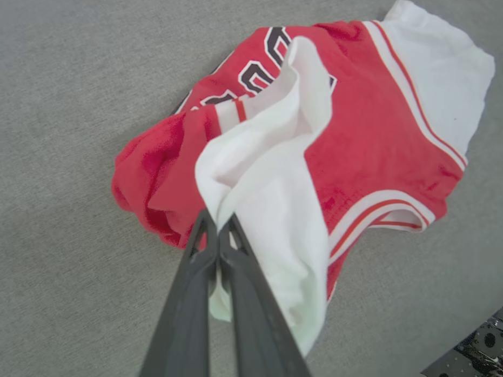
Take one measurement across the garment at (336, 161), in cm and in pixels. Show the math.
True size ≈ 20.7 cm
Opposite edges: (229, 55), (404, 229)
Size in the image = √((404 - 229)² + (229 - 55)²) = 247 px
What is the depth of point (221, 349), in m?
0.200
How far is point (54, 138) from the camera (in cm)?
21.1
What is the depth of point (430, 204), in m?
0.212
